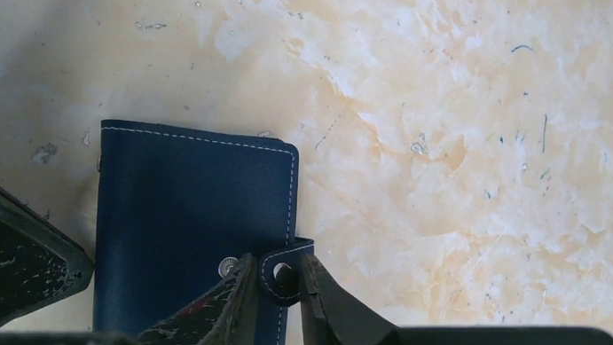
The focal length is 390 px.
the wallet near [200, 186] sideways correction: 0.030 meters to the left
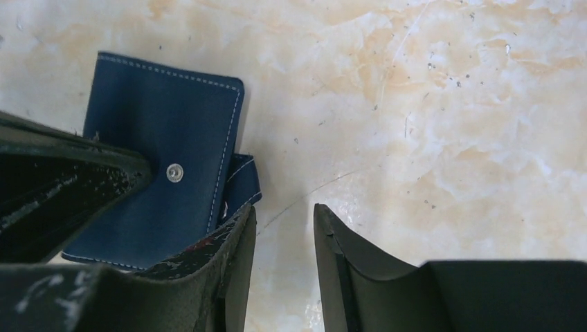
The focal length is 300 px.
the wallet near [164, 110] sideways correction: 0.061 meters to the left
